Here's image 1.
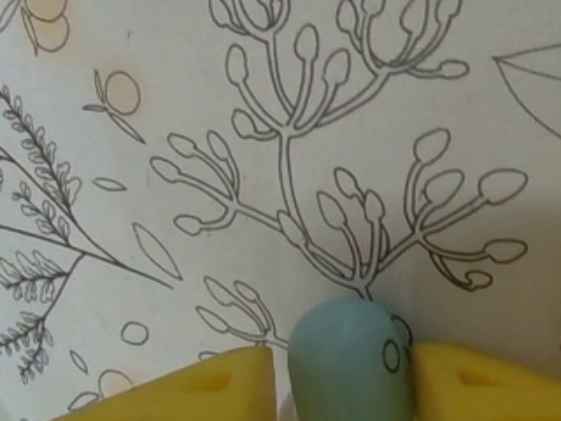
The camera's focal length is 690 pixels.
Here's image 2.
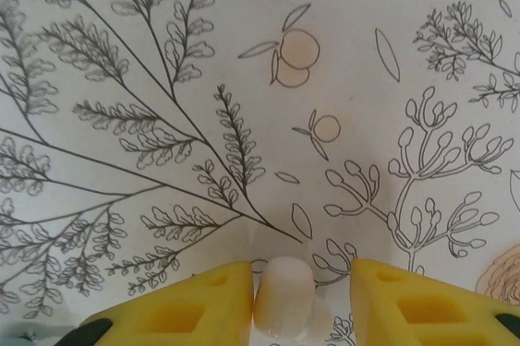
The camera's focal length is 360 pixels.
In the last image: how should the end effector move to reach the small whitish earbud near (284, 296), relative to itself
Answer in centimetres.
0.5 left, 0.1 down, 0.5 back
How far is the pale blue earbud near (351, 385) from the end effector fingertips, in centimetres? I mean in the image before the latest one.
0.4
